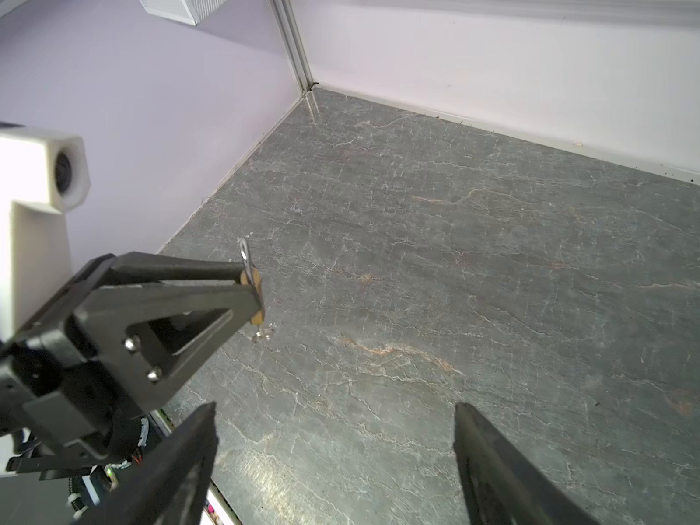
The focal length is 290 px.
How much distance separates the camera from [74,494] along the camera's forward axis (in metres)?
0.415

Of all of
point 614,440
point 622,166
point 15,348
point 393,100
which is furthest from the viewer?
point 393,100

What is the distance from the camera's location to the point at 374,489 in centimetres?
36.1

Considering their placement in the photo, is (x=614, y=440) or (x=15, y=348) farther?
(x=614, y=440)

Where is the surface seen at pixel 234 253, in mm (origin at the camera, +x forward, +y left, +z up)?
(568, 229, 17)

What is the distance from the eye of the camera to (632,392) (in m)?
0.357

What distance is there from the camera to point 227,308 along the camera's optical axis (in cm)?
16.2

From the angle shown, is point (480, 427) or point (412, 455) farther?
point (412, 455)

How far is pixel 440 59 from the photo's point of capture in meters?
0.562

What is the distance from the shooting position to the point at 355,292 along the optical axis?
478mm

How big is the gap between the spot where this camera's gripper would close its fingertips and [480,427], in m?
0.043

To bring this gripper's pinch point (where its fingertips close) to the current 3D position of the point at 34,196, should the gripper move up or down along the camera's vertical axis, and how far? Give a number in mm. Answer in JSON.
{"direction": "up", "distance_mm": 73}

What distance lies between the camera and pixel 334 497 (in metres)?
0.365

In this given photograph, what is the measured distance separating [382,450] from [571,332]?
27.8 cm

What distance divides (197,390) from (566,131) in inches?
29.16

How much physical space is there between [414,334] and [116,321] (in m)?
0.365

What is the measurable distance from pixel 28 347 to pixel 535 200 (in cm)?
58.3

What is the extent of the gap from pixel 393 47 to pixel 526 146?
32.0cm

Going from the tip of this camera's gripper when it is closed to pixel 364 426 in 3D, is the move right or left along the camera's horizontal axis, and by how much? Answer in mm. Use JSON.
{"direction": "right", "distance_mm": 24}

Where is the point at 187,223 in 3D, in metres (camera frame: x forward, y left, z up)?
(0.634, 0.363, 0.082)

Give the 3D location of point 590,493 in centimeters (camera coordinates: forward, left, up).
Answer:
(32.6, -24.7, -22.3)

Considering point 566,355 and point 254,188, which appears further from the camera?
point 254,188

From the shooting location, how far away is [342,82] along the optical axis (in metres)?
0.737

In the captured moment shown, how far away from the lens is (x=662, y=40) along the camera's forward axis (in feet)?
1.274

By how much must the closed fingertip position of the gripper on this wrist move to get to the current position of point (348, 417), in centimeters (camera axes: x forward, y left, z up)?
(30.4, -0.3, -14.5)

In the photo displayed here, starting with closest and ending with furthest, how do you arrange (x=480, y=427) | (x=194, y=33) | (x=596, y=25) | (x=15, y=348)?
(x=480, y=427) < (x=15, y=348) < (x=596, y=25) < (x=194, y=33)

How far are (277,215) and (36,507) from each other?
558 millimetres
